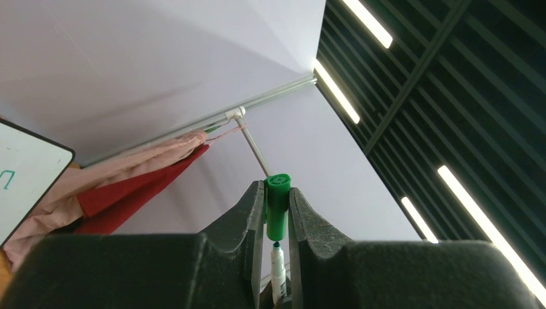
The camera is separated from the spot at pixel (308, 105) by 114 cm.
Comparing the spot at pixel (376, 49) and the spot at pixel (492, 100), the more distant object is the spot at pixel (376, 49).
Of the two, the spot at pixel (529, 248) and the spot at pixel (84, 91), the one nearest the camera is the spot at pixel (84, 91).
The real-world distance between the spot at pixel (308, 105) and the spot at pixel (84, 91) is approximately 76 cm.
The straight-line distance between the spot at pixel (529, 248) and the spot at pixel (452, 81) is 135 cm.
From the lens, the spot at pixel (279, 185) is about 14 cm away.
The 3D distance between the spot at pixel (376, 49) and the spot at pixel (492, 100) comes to 114 cm.
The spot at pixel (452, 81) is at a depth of 215 cm.
